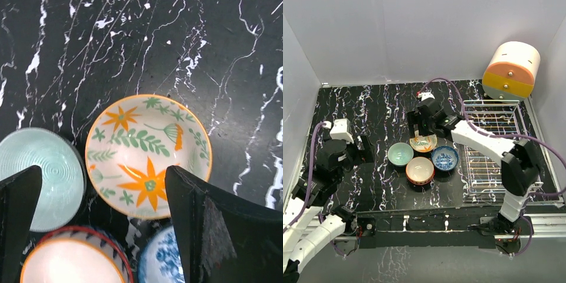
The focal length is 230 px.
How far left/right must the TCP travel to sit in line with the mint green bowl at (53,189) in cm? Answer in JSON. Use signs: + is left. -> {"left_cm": 6.5}
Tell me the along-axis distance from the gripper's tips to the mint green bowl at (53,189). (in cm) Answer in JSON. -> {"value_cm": 5.2}
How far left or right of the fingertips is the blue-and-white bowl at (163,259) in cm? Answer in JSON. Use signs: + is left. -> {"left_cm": -5.4}
